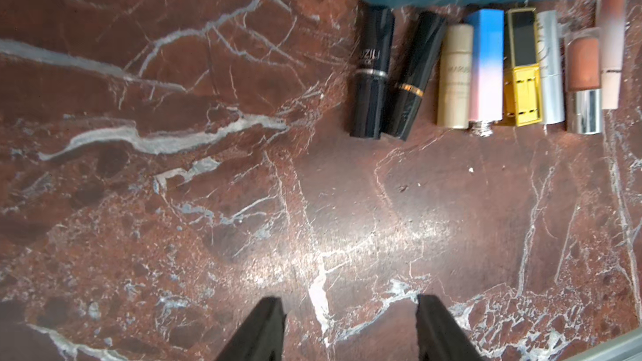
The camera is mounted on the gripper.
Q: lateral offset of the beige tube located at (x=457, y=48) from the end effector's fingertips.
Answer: Right by 0.072 m.
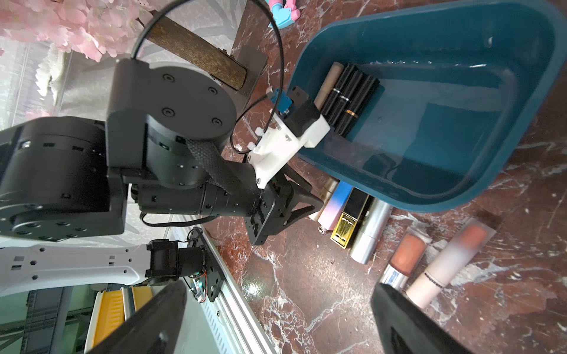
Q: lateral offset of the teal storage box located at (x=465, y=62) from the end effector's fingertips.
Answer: Right by 0.190 m.
